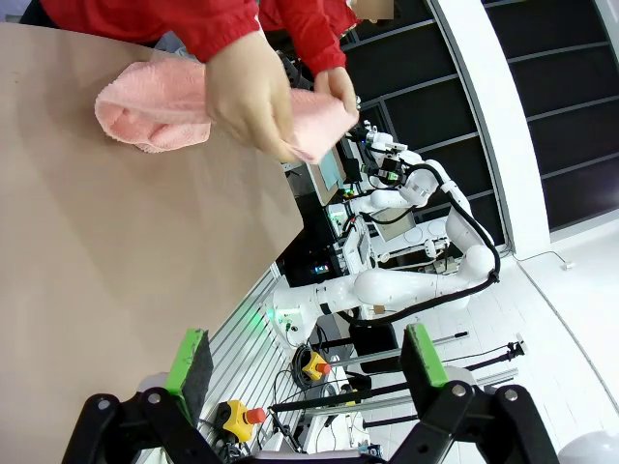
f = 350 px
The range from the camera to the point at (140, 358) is 434mm.
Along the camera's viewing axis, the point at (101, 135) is 464mm out.
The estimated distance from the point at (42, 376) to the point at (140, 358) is 162mm.
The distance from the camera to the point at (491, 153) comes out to 3695mm.
